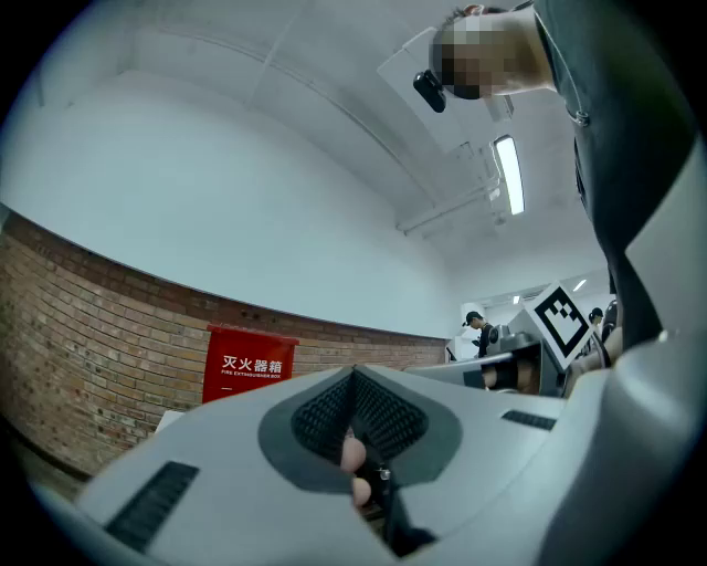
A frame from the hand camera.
Prompt: I want to know how far the box at (249, 365) is from the spot at pixel (474, 378).
Response: 67.3 cm

Prompt: Which is nearest the camera out of the spot at pixel (439, 156) and the box at (249, 365)?
Response: the box at (249, 365)

Prompt: depth check: the spot at pixel (280, 290) vs the spot at pixel (334, 231), which is farther
Response: the spot at pixel (334, 231)

Prompt: How much farther into the scene does the spot at pixel (276, 359) lie than the spot at pixel (474, 378)?
Response: 48.0 cm

Prompt: How big is the depth gap between the spot at pixel (415, 170) and the spot at pixel (351, 238)?
Response: 32.6 cm

Prompt: Calculate the distance from the spot at pixel (280, 290) to the spot at pixel (351, 238).
Response: 81.1 cm

